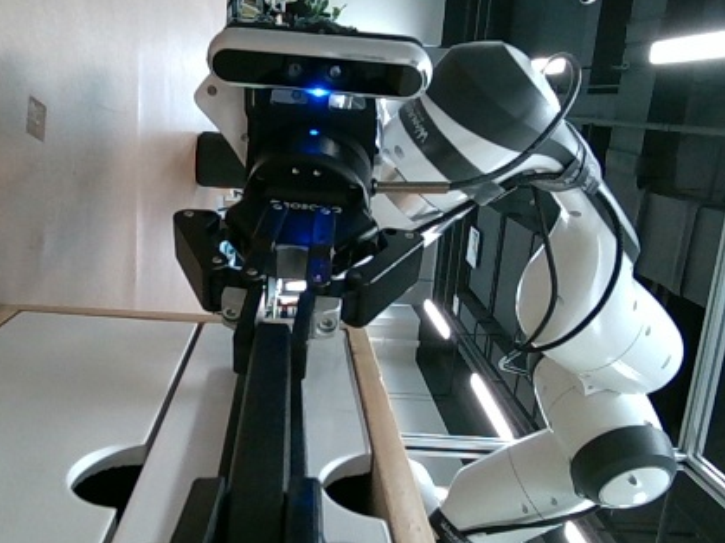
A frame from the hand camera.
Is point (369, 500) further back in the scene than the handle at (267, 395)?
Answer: yes
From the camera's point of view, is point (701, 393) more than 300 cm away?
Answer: no
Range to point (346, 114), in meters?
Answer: about 0.328 m
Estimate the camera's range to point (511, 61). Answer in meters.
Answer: about 0.451 m
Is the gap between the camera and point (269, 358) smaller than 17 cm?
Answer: no
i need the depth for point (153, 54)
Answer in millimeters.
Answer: about 720 mm
